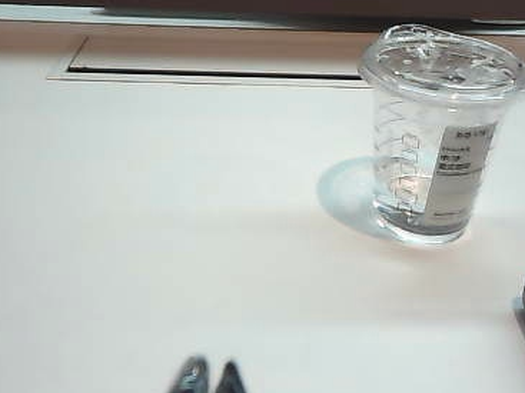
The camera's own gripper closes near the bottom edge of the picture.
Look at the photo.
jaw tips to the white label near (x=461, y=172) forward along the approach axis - 25.4 cm.
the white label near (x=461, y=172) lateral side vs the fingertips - Right.
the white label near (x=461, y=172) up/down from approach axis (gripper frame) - Down by 12.6 cm.
